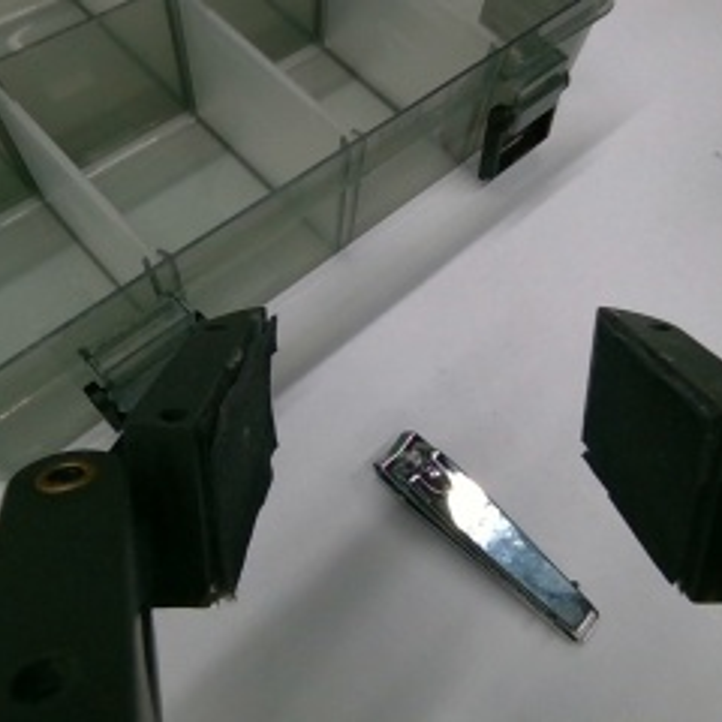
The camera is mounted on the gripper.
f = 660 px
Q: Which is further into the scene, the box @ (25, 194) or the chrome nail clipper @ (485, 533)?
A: The box
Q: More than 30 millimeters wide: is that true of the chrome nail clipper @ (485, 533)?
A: No
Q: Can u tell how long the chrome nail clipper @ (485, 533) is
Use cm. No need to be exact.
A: 6 centimeters
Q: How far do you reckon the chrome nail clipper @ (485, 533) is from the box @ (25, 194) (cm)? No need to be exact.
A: 14 centimeters
